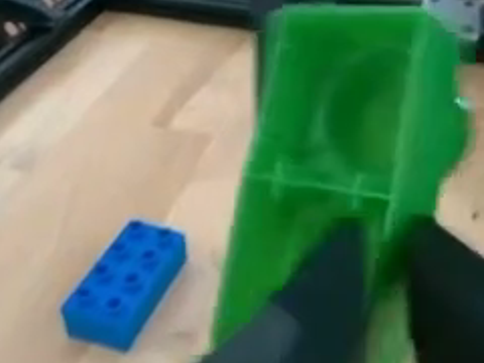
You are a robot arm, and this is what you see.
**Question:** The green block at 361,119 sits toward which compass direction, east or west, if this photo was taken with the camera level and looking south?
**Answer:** west

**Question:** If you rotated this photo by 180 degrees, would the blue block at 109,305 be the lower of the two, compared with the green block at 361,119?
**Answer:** no

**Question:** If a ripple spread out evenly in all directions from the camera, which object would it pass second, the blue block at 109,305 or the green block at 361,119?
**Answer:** the blue block

